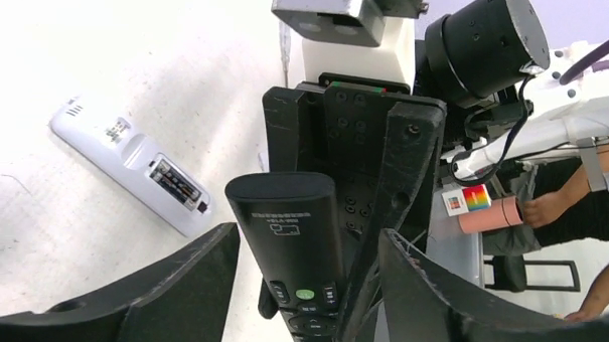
Laterally, the long black remote lies away from the gripper tips by 7 mm to the left.
